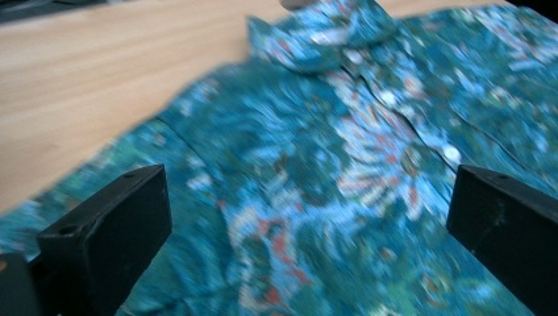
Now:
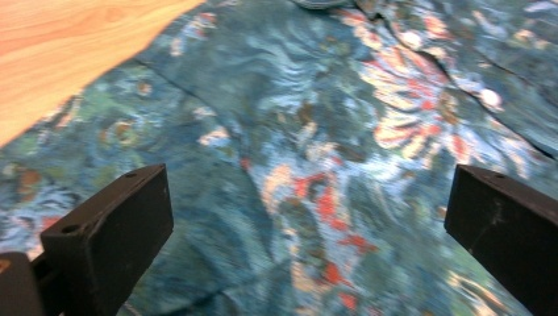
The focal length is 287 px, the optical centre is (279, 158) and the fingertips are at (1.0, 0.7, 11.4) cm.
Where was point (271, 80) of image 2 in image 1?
[257, 136]
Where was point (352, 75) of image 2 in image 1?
[328, 131]
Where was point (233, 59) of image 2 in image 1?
[227, 118]
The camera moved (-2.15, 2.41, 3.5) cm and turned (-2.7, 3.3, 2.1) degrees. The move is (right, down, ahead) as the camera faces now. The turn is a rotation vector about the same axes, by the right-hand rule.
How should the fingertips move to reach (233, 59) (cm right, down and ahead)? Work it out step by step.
In image 1: (227, 118)
Lens distortion: small
With the camera's turn undone = (227, 118) rotated by (2.7, -3.3, -2.1) degrees = (208, 106)
Disparity in y = 106 − 59 = 47 px
Pixels from centre = 106 − 158 = -52 px
Depth = (focal length × move down − pixels from centre × move ahead) ÷ disparity = (287 × 2.41 − (-52) × 3.5) ÷ 47 = (691.67 − (-182)) ÷ 47 = 873.67 ÷ 47 = 18.6 cm
Right of the camera = (x − centre x) × depth ÷ focal length = (233 − 279) × 18.6 ÷ 287 = -3.0 cm
Down from the camera = (y − centre y) × depth ÷ focal length = (59 − 158) × 18.6 ÷ 287 = -6.4 cm
From the fingertips = (right, down, depth) − fingertips = (-3.0, -6.4, 18.6) − (1.0, 0.7, 11.4) = (-4.0, -7.1, 7.2) cm
Between the fingers? no
